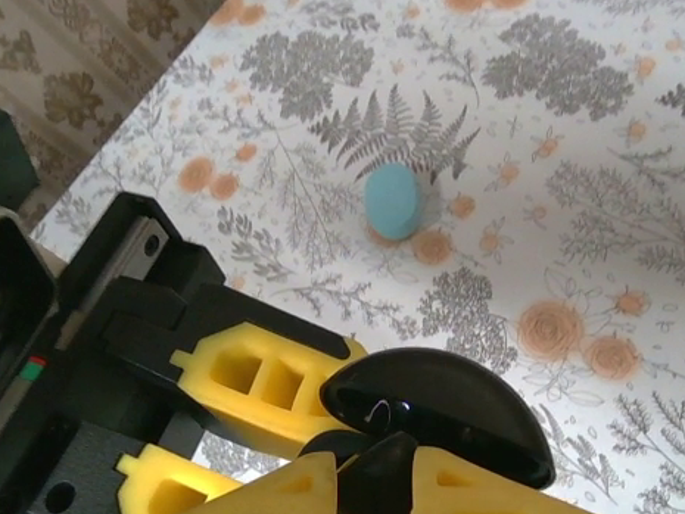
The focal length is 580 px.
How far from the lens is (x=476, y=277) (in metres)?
0.411

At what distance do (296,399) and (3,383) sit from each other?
0.206 ft

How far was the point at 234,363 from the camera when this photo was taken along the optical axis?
13.2 centimetres

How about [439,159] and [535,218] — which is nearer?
[535,218]

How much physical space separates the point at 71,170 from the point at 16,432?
0.657 meters

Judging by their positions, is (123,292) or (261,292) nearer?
(123,292)

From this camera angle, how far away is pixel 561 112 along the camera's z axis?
1.445 feet

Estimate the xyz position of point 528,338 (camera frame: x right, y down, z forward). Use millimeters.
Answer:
(124, 54, 380)

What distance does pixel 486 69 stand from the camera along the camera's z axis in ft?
1.589

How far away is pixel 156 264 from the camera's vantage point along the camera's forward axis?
0.163 metres

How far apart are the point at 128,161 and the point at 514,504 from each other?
609 millimetres

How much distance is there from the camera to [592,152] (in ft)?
1.365

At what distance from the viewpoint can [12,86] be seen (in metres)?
0.619

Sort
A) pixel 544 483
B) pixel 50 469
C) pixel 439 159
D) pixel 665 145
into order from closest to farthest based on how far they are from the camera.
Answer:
pixel 544 483, pixel 50 469, pixel 665 145, pixel 439 159

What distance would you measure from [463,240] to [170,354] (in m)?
0.328

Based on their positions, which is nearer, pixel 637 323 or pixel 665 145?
pixel 637 323

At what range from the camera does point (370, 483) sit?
0.289ft

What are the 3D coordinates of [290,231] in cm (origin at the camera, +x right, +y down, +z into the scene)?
(-4.4, -2.1, 49.3)

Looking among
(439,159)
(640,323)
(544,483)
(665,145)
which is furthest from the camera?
(439,159)

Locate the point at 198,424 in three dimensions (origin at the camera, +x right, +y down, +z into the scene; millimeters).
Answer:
(-43, 50, 174)

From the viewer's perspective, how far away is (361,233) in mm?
465

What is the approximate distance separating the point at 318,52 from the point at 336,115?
8.8 cm

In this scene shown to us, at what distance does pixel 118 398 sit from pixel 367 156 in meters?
0.382
